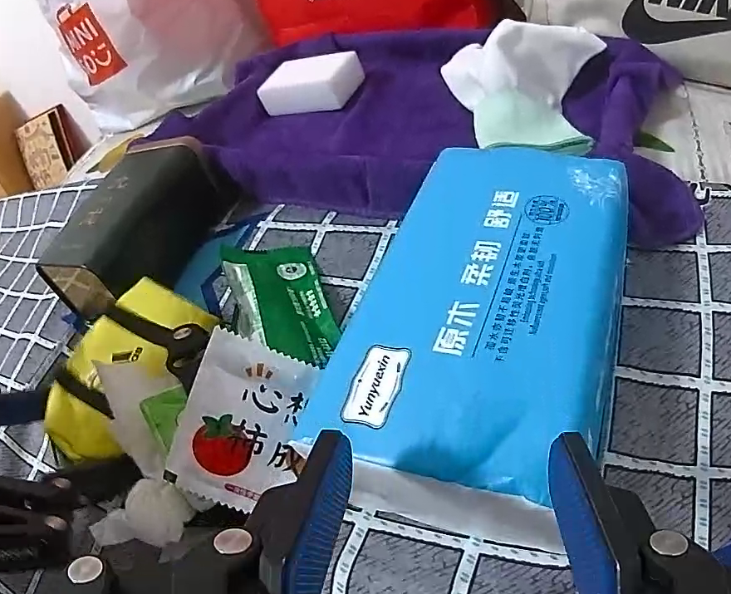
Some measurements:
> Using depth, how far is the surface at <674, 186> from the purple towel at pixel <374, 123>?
Around 22.3 cm, point to point.
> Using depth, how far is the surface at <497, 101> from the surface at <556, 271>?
Around 18.2 cm, point to point.
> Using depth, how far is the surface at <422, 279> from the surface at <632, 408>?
Around 9.8 cm, point to point.
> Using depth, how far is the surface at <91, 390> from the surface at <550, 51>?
Around 34.6 cm, point to point.
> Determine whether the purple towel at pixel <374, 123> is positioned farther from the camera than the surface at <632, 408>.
Yes
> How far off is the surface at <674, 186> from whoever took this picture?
Estimated at 22.5 cm.
